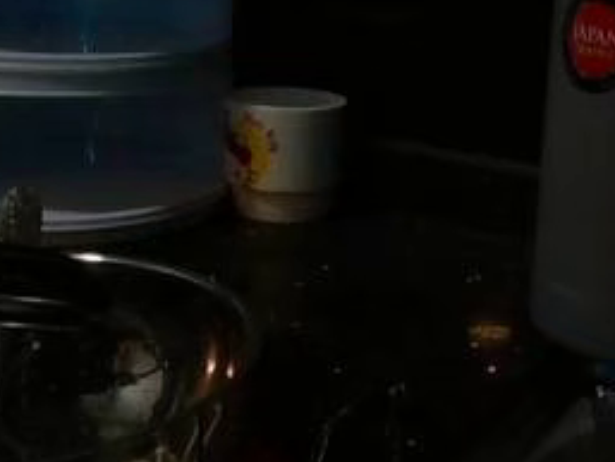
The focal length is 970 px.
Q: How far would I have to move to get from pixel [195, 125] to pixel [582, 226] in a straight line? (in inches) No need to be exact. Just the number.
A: 11
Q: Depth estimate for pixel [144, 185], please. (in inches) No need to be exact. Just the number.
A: 25
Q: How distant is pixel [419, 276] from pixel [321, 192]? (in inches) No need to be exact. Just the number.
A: 5
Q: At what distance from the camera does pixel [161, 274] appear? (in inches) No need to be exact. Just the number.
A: 14
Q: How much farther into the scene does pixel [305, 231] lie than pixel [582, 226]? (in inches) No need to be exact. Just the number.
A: 7
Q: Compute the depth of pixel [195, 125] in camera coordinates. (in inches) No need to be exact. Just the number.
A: 25
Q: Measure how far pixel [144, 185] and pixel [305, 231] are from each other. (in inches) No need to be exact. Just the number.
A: 4
